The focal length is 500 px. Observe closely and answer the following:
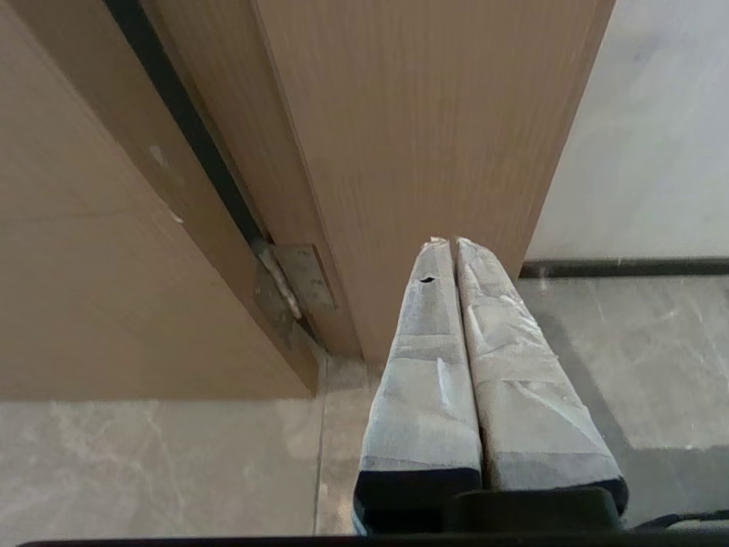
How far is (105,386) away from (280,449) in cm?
25.7

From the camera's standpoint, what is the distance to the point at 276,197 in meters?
0.435

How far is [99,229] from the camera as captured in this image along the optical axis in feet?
1.179

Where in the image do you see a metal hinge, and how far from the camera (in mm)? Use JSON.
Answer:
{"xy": [300, 289], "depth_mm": 593}

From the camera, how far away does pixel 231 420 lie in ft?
2.479

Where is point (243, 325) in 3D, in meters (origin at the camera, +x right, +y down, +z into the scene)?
(-0.118, 0.052, 0.501)

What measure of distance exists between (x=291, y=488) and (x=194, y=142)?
0.524 m

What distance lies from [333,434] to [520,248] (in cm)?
42.8

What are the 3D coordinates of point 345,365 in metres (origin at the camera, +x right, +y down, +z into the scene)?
(-0.028, 0.146, 0.785)

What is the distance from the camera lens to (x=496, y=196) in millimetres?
392

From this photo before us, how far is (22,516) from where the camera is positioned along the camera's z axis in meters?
0.738

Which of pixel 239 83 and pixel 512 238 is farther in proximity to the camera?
pixel 512 238

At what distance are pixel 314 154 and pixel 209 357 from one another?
32.3 centimetres

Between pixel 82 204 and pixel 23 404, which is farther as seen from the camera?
pixel 23 404

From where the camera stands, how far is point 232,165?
402 millimetres

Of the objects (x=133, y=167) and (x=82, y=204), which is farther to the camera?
(x=82, y=204)

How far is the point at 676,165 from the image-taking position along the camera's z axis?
0.583 meters

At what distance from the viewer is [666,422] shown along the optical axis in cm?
69.4
